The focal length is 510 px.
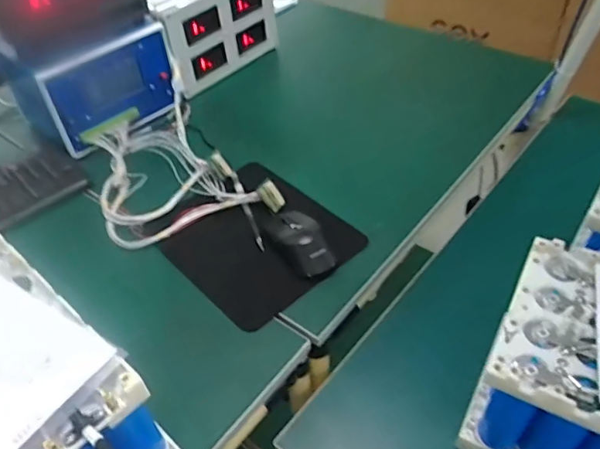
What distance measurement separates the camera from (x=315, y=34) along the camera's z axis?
1031 millimetres

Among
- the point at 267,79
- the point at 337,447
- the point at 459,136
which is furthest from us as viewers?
the point at 267,79

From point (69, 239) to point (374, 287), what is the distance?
0.387 meters

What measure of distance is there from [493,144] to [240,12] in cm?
50.1

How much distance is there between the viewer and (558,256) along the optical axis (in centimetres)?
50.9

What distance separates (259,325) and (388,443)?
0.186 meters

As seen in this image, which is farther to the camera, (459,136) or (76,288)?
(459,136)

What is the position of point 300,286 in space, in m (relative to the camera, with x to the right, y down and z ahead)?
(0.000, 0.074, 0.607)

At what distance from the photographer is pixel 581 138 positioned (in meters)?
0.735

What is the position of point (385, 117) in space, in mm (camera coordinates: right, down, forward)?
(173, -217, 1050)

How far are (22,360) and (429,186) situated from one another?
2.668 feet

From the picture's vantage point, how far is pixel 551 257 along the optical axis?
510 mm

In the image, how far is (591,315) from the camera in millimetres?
454

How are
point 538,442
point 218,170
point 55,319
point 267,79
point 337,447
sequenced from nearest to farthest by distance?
point 55,319 < point 538,442 < point 337,447 < point 218,170 < point 267,79

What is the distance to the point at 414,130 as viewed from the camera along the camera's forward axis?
3.396ft

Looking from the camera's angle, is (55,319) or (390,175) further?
(390,175)

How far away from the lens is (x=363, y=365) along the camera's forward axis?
589mm

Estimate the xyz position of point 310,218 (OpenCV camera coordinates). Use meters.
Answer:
(0.013, -0.007, 0.642)

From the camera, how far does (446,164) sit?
3.230 ft

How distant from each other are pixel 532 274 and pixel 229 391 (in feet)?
1.083

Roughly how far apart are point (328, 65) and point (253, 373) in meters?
0.716

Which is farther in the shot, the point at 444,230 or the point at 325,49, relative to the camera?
the point at 444,230

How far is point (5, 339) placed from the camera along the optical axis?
0.372 meters
